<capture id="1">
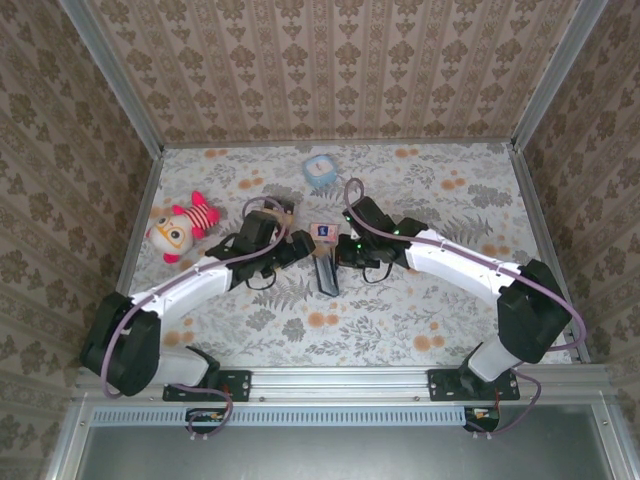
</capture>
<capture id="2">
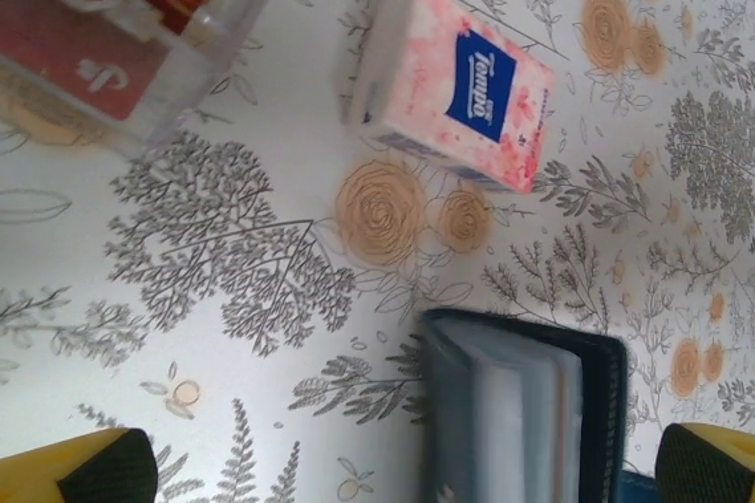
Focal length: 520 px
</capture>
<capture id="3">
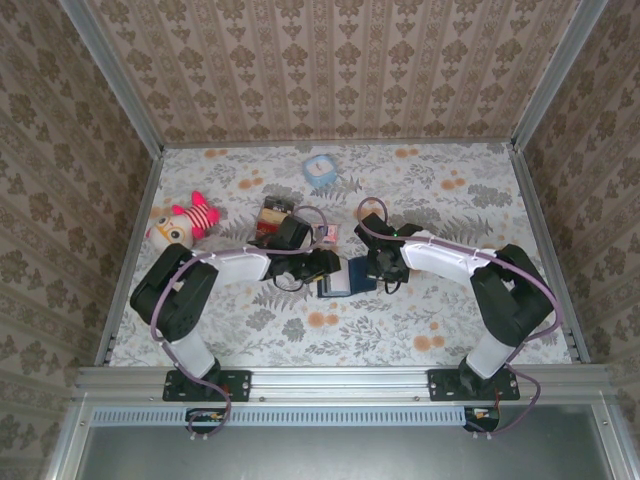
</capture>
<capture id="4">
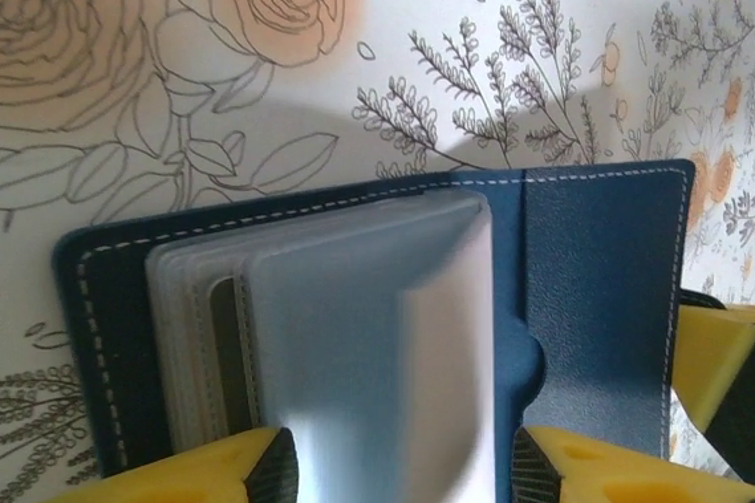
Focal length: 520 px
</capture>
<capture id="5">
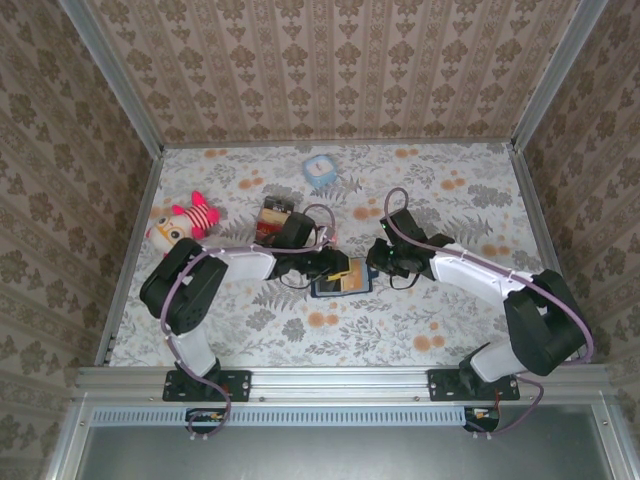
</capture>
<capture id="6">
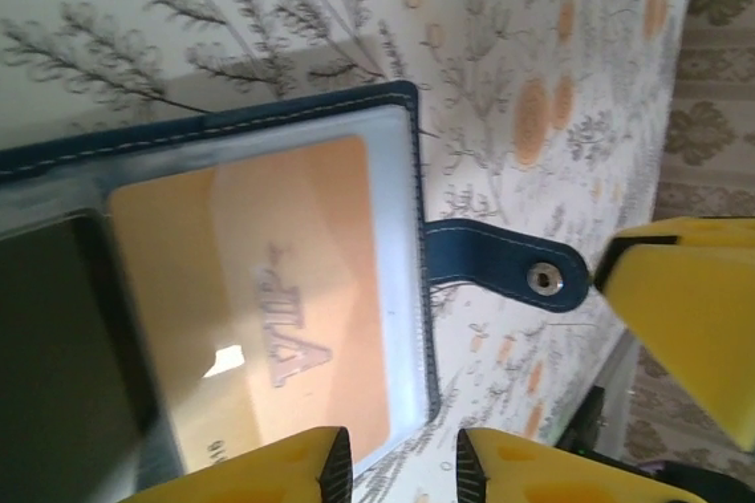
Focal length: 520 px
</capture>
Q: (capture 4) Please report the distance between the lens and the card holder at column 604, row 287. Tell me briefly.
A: The card holder at column 604, row 287 sits about 13.6 cm away.
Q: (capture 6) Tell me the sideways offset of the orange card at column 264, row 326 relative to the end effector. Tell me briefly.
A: Just about 2.9 cm left.
